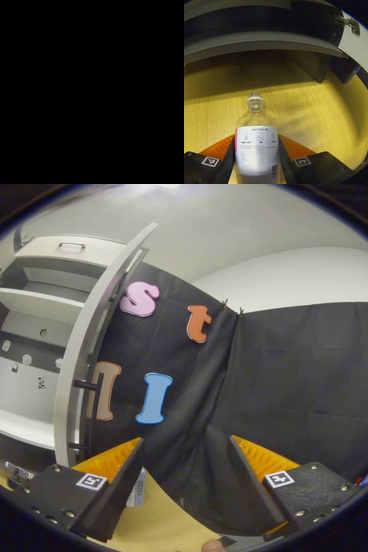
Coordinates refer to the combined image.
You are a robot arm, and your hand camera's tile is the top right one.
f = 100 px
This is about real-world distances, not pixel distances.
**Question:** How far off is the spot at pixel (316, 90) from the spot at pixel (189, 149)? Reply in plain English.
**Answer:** Just about 12.2 inches.

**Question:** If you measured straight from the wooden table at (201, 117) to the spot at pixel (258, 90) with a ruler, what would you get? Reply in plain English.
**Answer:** approx 5.2 inches

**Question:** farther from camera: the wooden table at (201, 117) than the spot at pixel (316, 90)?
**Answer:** No

